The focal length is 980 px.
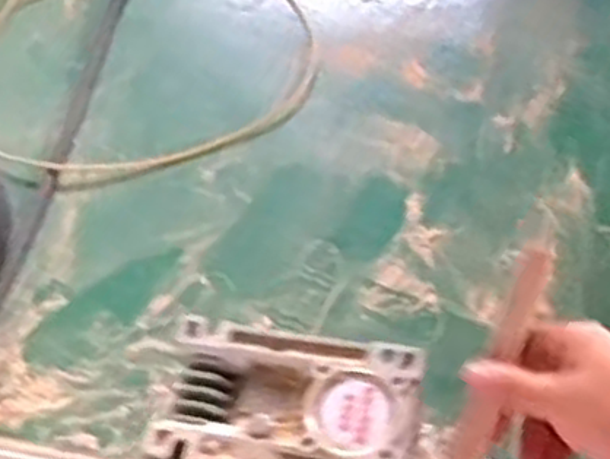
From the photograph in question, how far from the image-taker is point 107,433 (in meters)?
1.60

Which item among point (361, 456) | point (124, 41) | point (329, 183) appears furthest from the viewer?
point (124, 41)

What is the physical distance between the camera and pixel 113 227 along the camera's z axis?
5.876ft

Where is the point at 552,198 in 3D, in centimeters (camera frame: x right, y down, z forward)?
(44.2, -5.7, 176.3)

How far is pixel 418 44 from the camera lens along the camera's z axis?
1.99 metres

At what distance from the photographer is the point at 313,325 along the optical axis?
165.9 centimetres

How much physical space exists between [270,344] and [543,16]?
160.7cm

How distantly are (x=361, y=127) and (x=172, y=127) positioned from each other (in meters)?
0.38

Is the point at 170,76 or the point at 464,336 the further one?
the point at 170,76

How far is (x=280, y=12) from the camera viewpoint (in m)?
2.10

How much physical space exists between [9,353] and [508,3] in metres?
1.21

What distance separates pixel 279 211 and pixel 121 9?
61.3 centimetres

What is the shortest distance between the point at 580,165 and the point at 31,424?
1.06 metres

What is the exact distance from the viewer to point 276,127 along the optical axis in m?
1.89

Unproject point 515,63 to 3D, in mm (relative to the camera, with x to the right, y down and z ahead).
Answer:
(417, -328, 1941)

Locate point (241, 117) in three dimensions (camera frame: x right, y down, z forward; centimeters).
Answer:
(-12.8, -22.5, 197.0)

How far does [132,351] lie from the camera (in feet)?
5.38

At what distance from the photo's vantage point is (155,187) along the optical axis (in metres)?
1.83

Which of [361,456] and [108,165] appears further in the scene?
[108,165]

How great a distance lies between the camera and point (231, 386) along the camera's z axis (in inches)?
22.29

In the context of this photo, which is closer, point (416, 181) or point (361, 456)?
point (361, 456)

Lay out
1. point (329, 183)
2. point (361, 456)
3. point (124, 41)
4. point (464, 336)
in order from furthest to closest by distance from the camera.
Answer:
point (124, 41) → point (329, 183) → point (464, 336) → point (361, 456)

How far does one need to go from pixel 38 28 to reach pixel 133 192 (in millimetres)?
464
